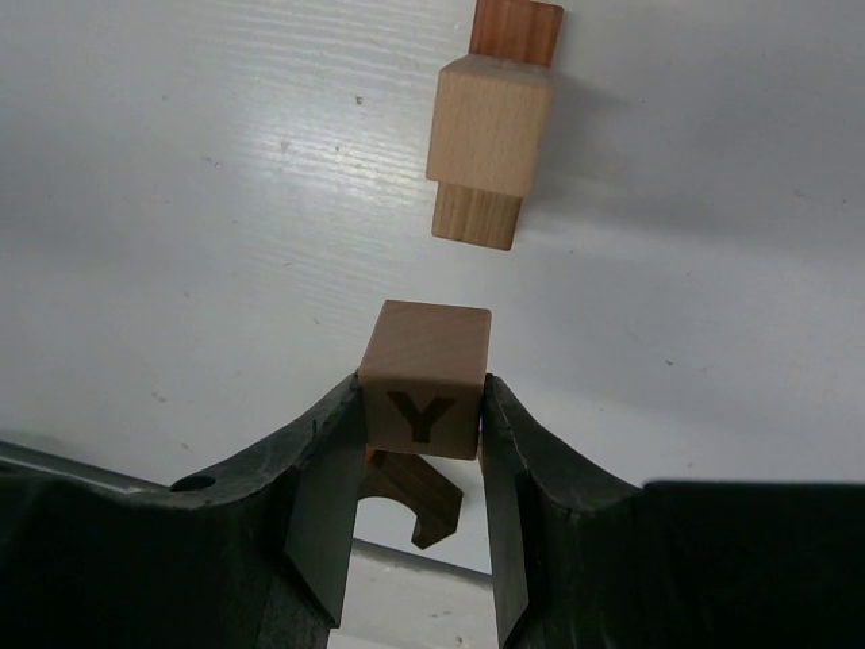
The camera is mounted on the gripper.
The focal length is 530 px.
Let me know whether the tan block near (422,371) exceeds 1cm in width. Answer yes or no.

Yes

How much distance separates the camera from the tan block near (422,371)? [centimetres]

12.9cm

